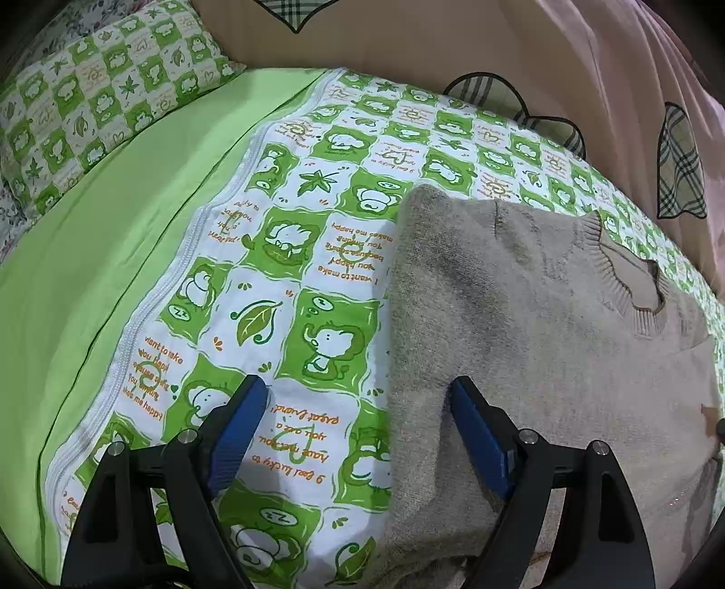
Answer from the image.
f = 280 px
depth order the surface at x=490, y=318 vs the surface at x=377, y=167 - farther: the surface at x=377, y=167
